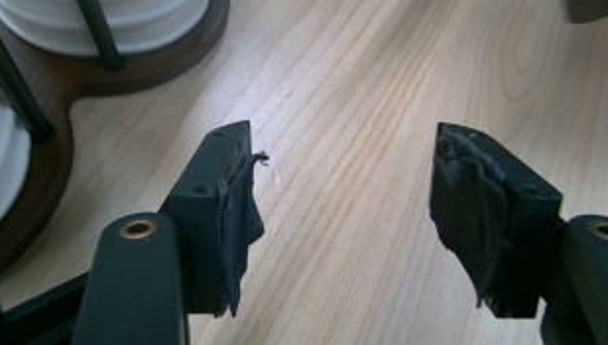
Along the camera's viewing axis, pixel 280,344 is 14.8 centimetres out.
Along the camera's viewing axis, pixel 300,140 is 18.0 centimetres out.
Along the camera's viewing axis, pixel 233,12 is 20.0 centimetres out.
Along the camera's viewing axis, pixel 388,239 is 17.1 centimetres out.
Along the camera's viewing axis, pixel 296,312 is 15.3 centimetres out.
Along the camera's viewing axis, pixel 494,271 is 7.4 centimetres out.
